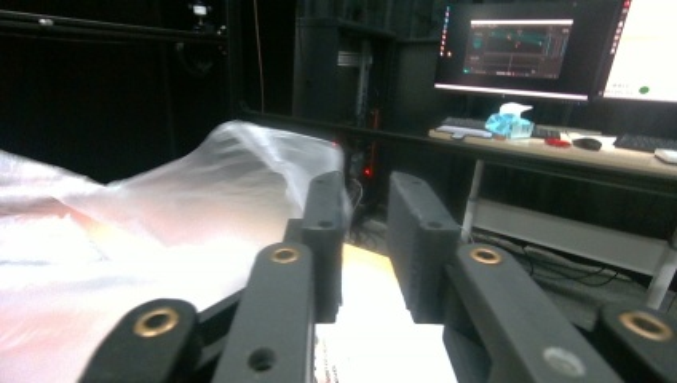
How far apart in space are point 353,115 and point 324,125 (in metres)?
0.851

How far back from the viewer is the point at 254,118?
1.458 metres

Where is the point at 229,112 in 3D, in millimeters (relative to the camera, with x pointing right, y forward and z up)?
(-478, 1524, 347)

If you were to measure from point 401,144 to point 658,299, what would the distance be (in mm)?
1160

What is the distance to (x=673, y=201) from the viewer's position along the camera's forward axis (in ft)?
4.811

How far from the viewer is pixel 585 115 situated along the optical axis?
1496 millimetres

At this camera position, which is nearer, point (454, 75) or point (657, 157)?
point (657, 157)

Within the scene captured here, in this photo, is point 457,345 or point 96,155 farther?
point 96,155

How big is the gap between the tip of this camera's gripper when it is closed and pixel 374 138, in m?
1.108

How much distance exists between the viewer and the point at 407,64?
193.2cm

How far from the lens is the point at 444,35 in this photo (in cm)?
148.7

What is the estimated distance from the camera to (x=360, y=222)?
201.4 cm

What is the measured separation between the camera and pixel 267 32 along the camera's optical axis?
1443mm

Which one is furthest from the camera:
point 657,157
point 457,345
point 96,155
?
point 96,155

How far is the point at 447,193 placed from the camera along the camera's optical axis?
1778mm

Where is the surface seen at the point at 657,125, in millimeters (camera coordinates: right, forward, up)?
(1269, 1371, 263)

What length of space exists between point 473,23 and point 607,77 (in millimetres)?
531

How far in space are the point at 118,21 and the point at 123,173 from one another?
0.538 m

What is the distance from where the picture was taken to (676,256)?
4.109ft

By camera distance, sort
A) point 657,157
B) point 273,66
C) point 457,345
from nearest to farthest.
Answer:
point 457,345 < point 657,157 < point 273,66

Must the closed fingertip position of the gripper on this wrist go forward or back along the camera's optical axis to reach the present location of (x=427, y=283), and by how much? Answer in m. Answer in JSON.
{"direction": "back", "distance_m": 0.035}

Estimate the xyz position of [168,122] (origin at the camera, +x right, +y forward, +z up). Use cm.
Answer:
(-71.3, 145.6, 29.2)

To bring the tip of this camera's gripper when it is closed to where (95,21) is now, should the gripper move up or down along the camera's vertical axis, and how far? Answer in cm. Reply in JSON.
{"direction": "up", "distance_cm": 52.9}

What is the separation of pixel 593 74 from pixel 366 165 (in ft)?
3.839

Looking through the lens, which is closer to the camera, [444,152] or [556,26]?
[444,152]

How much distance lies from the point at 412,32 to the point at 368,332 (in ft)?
6.341

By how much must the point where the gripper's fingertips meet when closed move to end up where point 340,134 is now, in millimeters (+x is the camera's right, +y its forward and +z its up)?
(2, 1163, 214)
